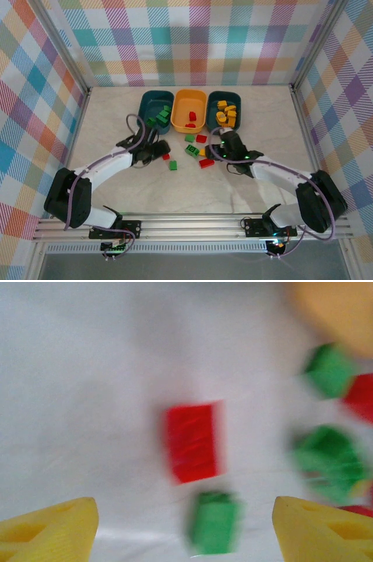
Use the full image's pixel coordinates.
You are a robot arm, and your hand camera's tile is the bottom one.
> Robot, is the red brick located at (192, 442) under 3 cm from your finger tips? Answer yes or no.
No.
